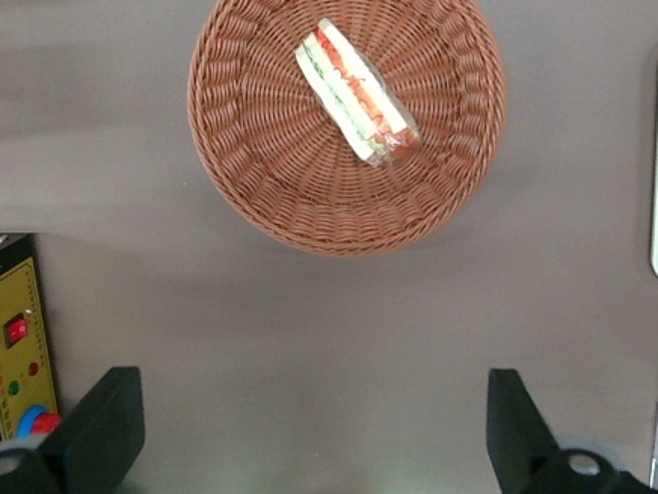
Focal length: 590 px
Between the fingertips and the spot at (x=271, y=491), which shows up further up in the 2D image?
The fingertips.

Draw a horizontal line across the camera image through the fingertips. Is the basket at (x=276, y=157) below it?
No.

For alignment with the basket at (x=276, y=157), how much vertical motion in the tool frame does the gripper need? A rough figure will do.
Up by 0.01 m.

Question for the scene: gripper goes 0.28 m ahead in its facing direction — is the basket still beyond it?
Yes.

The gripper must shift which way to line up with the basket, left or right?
Left.

